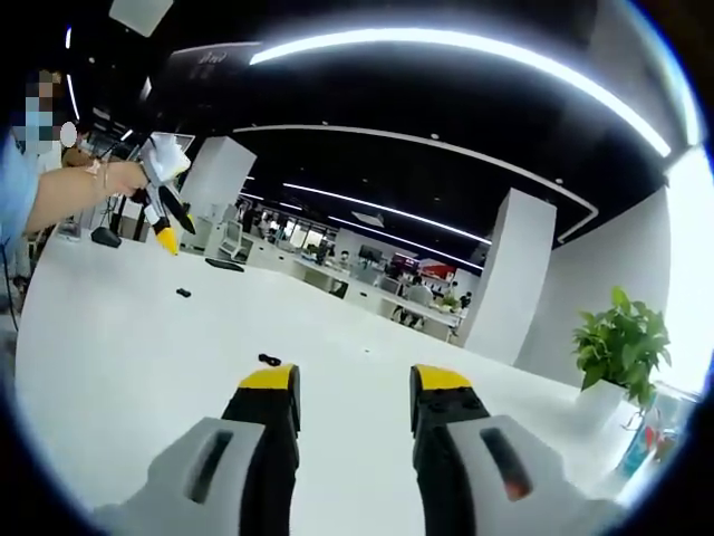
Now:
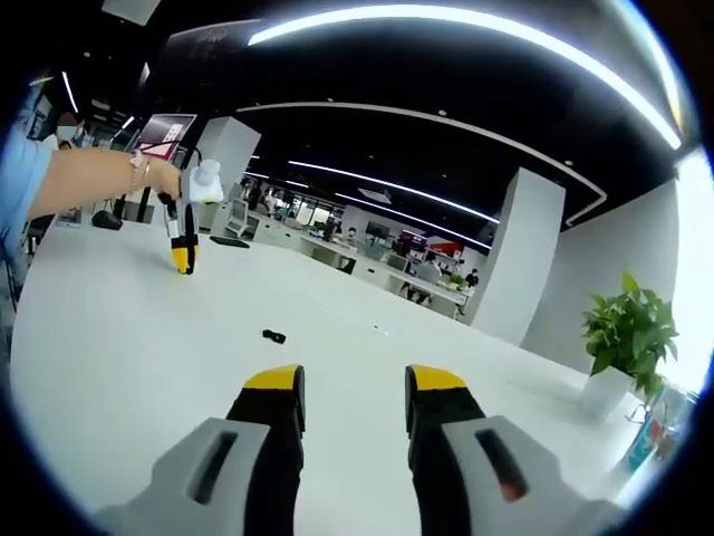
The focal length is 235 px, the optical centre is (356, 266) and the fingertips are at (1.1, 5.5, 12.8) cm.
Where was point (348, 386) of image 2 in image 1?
[342, 406]
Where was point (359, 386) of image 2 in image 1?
[353, 406]
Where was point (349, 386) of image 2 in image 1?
[343, 406]
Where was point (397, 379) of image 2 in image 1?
[396, 388]
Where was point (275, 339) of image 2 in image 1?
[271, 363]
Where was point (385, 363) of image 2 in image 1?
[379, 384]
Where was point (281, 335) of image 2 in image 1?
[276, 359]
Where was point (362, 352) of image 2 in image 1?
[354, 374]
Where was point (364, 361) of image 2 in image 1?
[356, 382]
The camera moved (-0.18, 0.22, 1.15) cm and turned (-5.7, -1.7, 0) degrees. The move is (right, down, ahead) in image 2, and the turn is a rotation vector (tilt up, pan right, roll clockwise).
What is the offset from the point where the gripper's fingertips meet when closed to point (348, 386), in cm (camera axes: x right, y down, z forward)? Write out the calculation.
Match in image 1: (342, 406)
Lens distortion: too large to triangulate
Estimated depth ≈ 24.4 cm
Right of the camera ≈ -0.9 cm
Down from the camera ≈ 13.8 cm
Offset = (right, down, depth) - fingertips = (-0.9, 13.8, 24.4) - (1.1, 5.5, 12.8) = (-2.0, 8.3, 11.6) cm
Is that point where the fingertips would close? no
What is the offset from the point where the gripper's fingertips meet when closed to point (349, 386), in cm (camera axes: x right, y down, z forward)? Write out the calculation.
Match in image 1: (343, 406)
Lens distortion: too large to triangulate
Estimated depth ≈ 24.5 cm
Right of the camera ≈ -0.8 cm
Down from the camera ≈ 13.8 cm
Offset = (right, down, depth) - fingertips = (-0.8, 13.8, 24.5) - (1.1, 5.5, 12.8) = (-1.9, 8.3, 11.7) cm
Is that point where the fingertips would close? no
